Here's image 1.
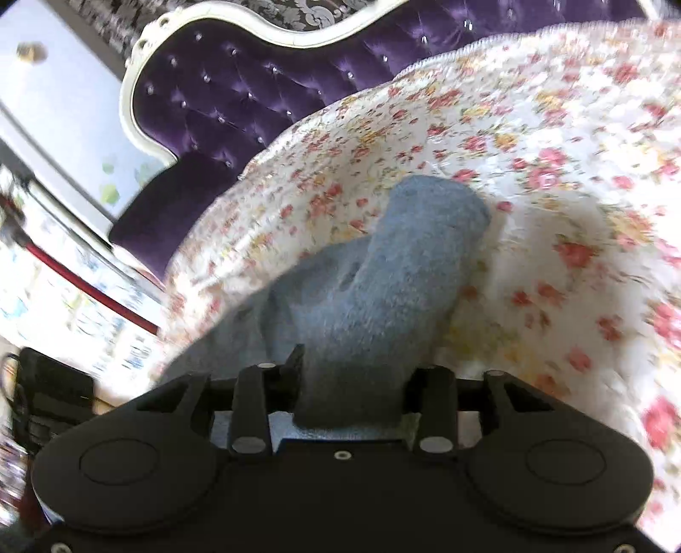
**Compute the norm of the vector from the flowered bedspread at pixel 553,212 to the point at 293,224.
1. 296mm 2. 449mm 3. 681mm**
1

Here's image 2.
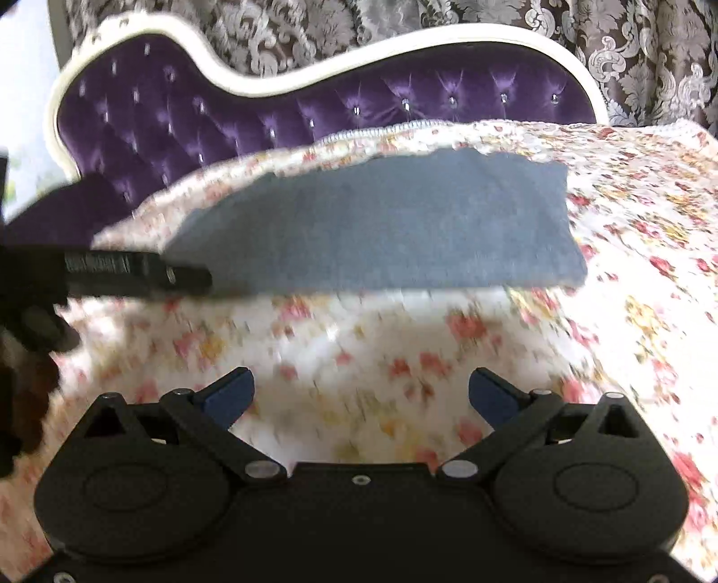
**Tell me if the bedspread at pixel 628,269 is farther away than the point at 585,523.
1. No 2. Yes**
2

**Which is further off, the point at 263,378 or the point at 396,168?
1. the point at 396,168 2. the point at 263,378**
1

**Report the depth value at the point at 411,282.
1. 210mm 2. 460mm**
1

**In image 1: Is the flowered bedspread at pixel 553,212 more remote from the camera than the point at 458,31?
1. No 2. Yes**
1

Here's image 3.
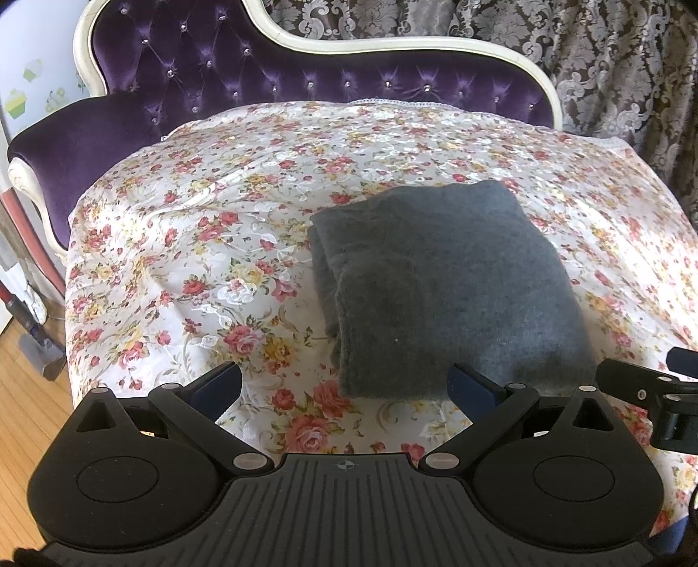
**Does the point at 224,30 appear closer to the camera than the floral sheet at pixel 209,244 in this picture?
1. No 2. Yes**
1

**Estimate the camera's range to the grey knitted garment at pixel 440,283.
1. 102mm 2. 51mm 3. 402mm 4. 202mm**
4

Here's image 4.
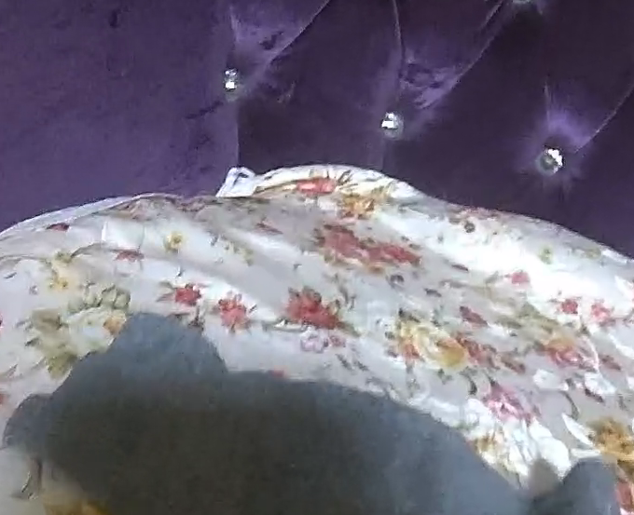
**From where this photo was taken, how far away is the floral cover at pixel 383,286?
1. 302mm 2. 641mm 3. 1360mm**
1

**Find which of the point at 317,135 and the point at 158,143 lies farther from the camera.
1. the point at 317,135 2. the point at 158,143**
1

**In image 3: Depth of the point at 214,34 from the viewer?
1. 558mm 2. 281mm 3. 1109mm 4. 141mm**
1

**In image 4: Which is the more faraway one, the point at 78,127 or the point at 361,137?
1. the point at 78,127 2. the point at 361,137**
2

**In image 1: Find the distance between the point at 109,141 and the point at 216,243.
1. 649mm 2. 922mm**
1

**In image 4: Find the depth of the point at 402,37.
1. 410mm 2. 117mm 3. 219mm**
1

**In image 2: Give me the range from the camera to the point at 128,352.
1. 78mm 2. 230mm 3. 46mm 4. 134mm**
2

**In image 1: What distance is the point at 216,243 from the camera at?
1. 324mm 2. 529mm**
2

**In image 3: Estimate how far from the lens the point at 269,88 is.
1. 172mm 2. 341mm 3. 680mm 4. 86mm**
3

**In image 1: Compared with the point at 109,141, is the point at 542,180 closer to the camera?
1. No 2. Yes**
2

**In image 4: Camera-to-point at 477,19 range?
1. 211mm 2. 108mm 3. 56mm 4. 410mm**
4

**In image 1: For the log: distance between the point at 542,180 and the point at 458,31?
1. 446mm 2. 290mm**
1

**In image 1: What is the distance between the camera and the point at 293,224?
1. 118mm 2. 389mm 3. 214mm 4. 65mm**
2

